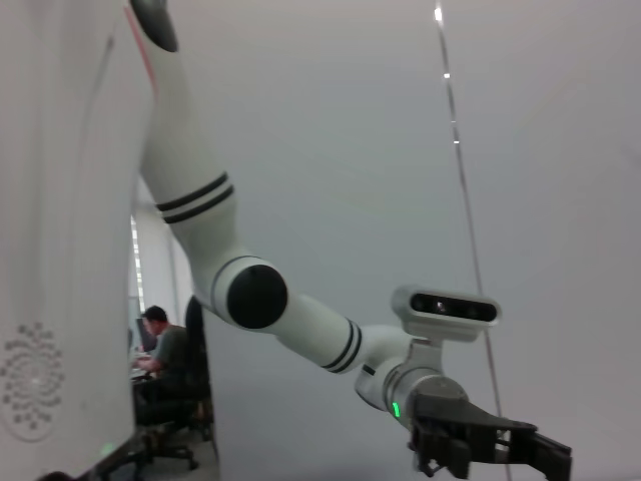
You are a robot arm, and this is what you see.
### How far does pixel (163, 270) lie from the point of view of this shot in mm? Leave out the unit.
3106

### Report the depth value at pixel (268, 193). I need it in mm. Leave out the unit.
903

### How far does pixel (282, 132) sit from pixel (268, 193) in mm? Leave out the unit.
94

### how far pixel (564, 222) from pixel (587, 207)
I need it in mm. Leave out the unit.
39

